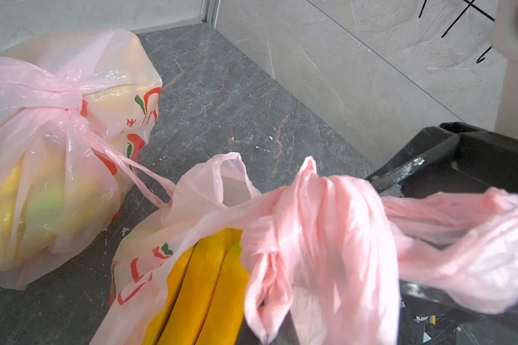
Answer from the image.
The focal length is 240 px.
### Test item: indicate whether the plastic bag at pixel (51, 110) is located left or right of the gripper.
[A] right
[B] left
[B]

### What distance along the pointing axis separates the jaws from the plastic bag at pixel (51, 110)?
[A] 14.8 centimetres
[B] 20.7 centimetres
[A]

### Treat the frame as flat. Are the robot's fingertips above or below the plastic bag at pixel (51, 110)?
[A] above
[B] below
[B]

